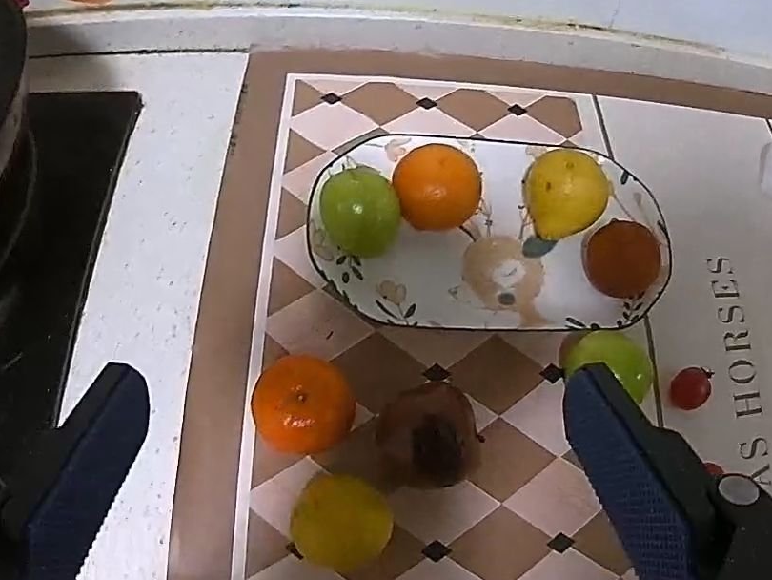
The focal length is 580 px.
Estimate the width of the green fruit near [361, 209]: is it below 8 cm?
Yes
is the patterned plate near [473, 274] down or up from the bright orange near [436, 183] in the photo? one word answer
Down
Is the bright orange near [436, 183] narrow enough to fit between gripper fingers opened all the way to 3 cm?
No
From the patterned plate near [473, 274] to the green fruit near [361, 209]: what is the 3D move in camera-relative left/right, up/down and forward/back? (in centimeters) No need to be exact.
Left: 8 cm, up: 5 cm, back: 3 cm
